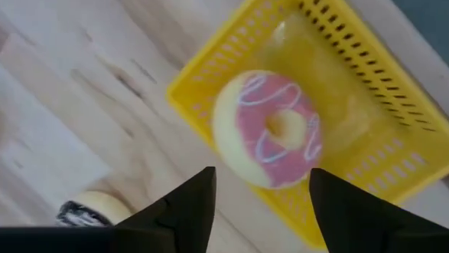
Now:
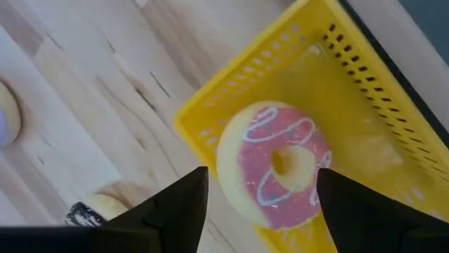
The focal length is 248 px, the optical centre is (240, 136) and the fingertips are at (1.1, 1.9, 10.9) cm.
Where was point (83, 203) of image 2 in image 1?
[74, 201]
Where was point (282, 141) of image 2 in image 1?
[273, 105]
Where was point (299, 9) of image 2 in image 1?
out of view
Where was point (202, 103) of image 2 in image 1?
[191, 77]
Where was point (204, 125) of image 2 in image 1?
[195, 99]
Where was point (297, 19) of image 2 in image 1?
out of view
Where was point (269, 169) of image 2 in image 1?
[264, 131]
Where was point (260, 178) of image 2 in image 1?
[258, 137]
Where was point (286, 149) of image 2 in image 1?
[277, 112]
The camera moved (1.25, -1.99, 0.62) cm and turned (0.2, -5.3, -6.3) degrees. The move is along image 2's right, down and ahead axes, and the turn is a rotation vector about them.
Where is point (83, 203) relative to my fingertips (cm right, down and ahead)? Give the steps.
Same point in image 1: (74, 201)
Lens distortion: small
Without the rotation = (74, 201) rotated by (-0.2, 5.3, 6.3) degrees = (100, 182)
Shift in y = 182 − 203 = -21 px
Pixels from centre = 182 − 136 = 46 px
Depth = (focal length × move down − pixels from centre × move ahead) ÷ shift = (248 × (-1.99) − 46 × 0.62) ÷ (-21) = (-493.52 − 28.52) ÷ (-21) = -522.04 ÷ (-21) = 24.9 cm
Right of the camera ≈ -15.9 cm
Down from the camera ≈ 6.8 cm
From the fingertips = (right, down, depth) − fingertips = (-15.9, 6.8, 24.9) − (1.1, 1.9, 10.9) = (-17.0, 4.9, 14.0) cm
Between the fingers? no
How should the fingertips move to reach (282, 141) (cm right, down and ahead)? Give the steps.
Same point in image 1: (273, 105)
Lens distortion: small
Without the rotation = (273, 105) rotated by (-0.2, 5.3, 6.3) degrees = (300, 110)
Shift in y = 110 − 141 = -31 px
Pixels from centre = 110 − 136 = -26 px
Depth = (focal length × move down − pixels from centre × move ahead) ÷ shift = (248 × (-1.99) − (-26) × 0.62) ÷ (-31) = (-493.52 − (-16.12)) ÷ (-31) = -477.4 ÷ (-31) = 15.4 cm
Right of the camera = (x − centre x) × depth ÷ focal length = (282 − 240) × 15.4 ÷ 248 = 2.6 cm
Down from the camera = (y − centre y) × depth ÷ focal length = (141 − 136) × 15.4 ÷ 248 = 0.3 cm
From the fingertips = (right, down, depth) − fingertips = (2.6, 0.3, 15.4) − (1.1, 1.9, 10.9) = (1.5, -1.6, 4.5) cm
Between the fingers? no
